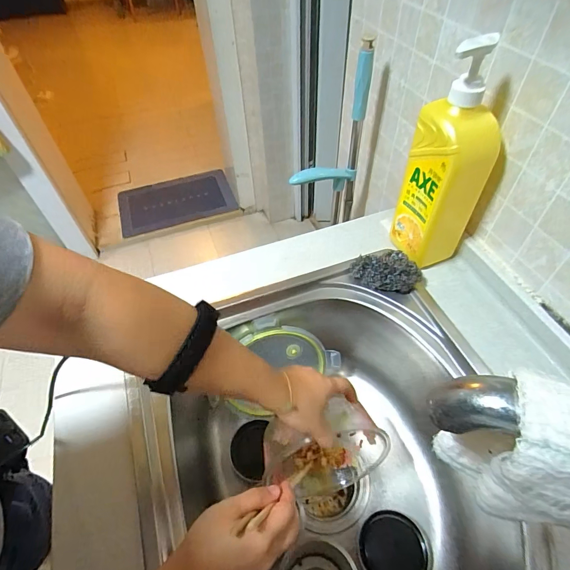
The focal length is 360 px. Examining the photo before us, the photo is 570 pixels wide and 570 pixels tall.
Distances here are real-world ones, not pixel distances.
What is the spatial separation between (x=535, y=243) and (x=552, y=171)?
0.086 m

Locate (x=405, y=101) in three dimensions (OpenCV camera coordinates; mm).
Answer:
(195, -297, 591)

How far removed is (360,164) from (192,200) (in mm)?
1270

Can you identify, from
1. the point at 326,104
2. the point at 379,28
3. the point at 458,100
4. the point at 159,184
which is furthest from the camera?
the point at 159,184

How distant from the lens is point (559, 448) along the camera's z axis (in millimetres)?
155

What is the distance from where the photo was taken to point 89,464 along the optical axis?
0.391 metres

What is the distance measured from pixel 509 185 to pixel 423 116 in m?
0.141

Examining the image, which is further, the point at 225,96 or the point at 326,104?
the point at 326,104

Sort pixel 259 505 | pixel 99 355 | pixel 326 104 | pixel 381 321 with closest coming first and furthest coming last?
1. pixel 99 355
2. pixel 259 505
3. pixel 381 321
4. pixel 326 104

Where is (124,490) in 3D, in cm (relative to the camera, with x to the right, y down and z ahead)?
(-16.6, 21.3, 37.8)

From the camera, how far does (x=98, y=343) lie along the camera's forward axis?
0.827 ft

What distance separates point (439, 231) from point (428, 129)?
8.03 inches

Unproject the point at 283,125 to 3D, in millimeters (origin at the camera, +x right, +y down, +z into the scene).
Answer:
(-5, -660, 1509)

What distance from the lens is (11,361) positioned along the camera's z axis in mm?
618

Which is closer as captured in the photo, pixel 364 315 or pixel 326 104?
pixel 364 315

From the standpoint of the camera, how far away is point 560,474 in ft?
0.518

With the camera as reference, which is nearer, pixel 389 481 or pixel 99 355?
pixel 99 355

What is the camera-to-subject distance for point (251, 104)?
1497 mm

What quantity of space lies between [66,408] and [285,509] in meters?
0.284

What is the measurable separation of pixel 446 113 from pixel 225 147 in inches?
73.84

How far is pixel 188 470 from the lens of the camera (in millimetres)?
628

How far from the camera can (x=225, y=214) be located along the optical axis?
1.808 metres

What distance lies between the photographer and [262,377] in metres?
0.332
